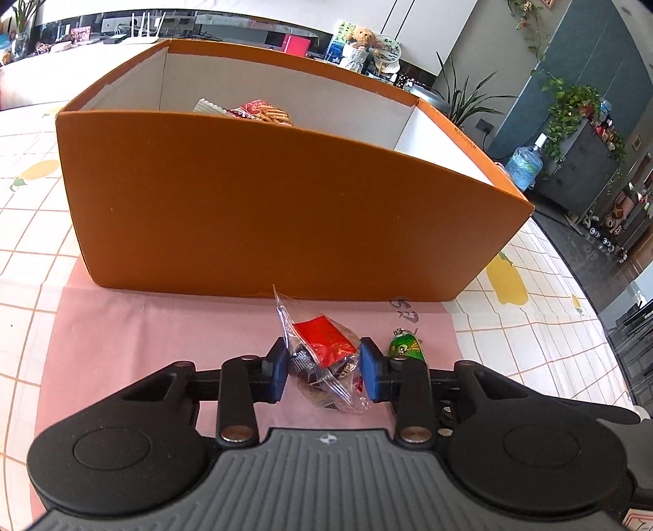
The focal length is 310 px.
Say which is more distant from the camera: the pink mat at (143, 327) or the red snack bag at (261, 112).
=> In this photo, of the pink mat at (143, 327) and the red snack bag at (261, 112), the more distant one is the red snack bag.
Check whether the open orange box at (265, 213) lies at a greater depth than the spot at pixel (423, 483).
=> Yes.
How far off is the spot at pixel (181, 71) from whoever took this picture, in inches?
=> In camera coordinates, the spot at pixel (181, 71) has a depth of 9.0 in.
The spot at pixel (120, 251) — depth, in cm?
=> The distance from the camera to the spot at pixel (120, 251) is 13.8 cm.
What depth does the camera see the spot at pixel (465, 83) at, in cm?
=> The spot at pixel (465, 83) lies at roughly 164.0 cm from the camera.
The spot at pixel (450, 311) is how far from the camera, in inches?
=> The distance from the camera to the spot at pixel (450, 311) is 9.8 in.
